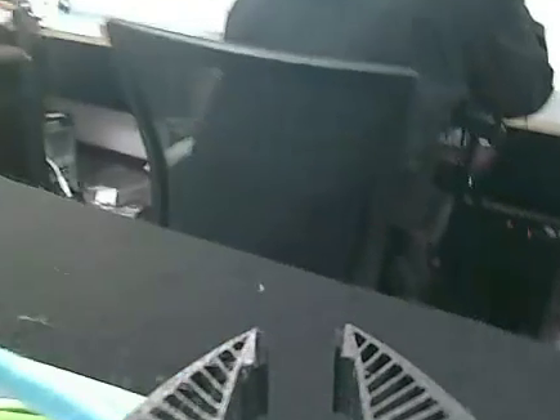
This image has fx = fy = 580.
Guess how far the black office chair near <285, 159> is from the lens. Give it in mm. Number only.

785

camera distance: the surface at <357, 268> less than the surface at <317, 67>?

No.

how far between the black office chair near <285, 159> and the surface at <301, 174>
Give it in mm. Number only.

30

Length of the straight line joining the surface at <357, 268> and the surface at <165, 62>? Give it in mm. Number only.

378

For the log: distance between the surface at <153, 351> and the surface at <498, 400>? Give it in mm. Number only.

238

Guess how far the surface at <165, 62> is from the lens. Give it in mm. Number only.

776

